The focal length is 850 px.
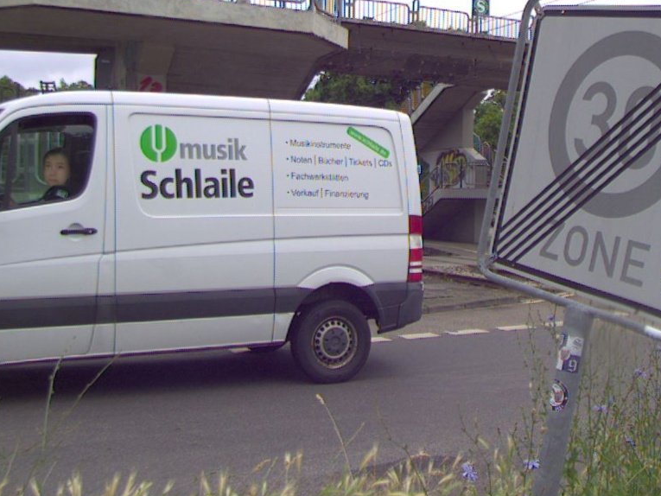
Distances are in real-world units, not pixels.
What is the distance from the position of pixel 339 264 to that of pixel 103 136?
2.17 m

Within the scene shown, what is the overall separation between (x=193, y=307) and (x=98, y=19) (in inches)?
310

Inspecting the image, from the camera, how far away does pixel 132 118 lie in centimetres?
667

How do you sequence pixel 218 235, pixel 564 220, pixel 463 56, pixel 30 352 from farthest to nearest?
pixel 463 56, pixel 218 235, pixel 30 352, pixel 564 220

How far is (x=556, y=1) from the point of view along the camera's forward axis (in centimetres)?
257

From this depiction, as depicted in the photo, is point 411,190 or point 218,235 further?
point 411,190

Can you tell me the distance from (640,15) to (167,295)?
497 cm

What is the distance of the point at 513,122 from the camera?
8.59ft

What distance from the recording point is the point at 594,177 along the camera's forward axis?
2.44 meters

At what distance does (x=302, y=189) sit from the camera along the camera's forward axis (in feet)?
23.7

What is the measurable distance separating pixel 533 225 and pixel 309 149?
4.80 meters

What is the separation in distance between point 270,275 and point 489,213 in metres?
4.44

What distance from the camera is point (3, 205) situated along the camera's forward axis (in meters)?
6.17

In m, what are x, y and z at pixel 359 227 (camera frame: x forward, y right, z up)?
(7.42, 0.26, 0.17)

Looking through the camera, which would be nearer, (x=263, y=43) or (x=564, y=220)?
(x=564, y=220)

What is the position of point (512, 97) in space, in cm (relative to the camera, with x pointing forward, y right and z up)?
(267, 58, 46)

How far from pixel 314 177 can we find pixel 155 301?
1.66 metres

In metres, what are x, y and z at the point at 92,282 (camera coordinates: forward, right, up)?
(6.53, -1.77, -0.25)

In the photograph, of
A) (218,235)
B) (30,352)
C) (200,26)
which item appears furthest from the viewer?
(200,26)

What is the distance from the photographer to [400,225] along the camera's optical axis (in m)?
7.58

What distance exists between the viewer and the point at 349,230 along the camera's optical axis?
7.38 m

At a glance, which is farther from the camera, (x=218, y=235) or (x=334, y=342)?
(x=334, y=342)

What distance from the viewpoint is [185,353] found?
8323mm
